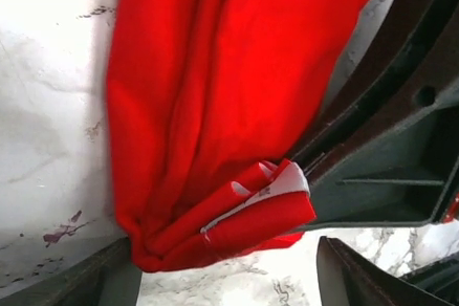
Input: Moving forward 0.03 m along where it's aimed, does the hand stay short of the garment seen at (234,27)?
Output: yes
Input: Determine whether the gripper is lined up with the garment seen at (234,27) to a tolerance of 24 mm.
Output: no
